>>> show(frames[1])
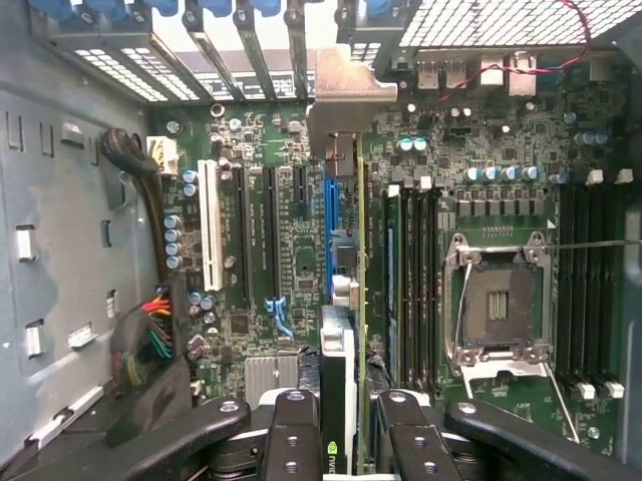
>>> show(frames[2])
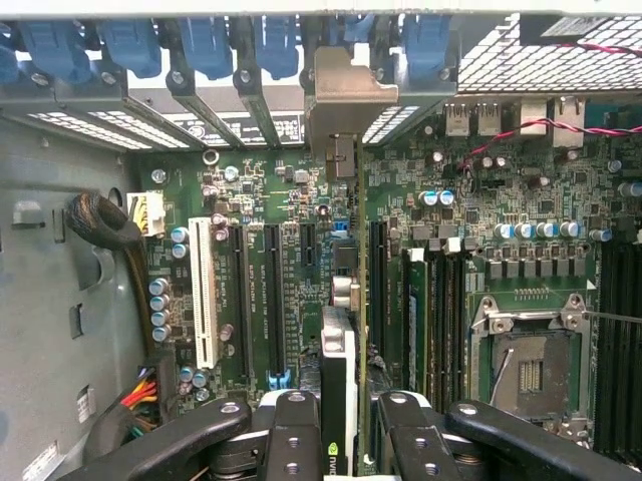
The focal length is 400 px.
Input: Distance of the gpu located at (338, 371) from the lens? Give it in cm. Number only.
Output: 12.5
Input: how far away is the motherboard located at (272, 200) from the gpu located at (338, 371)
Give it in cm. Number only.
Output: 12.9
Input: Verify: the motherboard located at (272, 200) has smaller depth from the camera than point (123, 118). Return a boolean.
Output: False
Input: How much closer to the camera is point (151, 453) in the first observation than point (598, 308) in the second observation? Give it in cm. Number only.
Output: 16.6
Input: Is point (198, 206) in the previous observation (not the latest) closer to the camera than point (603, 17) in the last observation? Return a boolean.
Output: False
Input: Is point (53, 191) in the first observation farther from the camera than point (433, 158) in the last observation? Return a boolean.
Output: False
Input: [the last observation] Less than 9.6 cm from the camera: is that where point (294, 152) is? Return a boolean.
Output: False
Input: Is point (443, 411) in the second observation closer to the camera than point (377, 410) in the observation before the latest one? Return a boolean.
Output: False
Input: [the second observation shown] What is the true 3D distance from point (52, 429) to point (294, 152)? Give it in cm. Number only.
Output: 17.3
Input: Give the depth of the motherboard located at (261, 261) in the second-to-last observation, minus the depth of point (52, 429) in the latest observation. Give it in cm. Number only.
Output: 11.9
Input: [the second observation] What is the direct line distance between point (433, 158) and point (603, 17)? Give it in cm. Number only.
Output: 13.7
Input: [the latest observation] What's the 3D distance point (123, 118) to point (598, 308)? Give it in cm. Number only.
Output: 28.0
